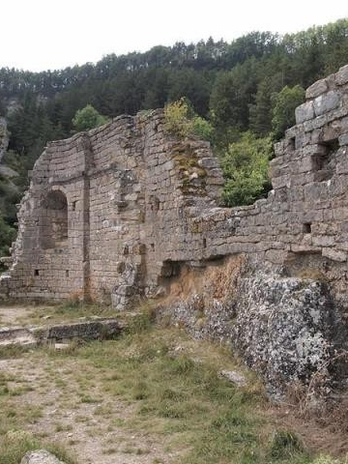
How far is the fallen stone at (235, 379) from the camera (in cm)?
667.2
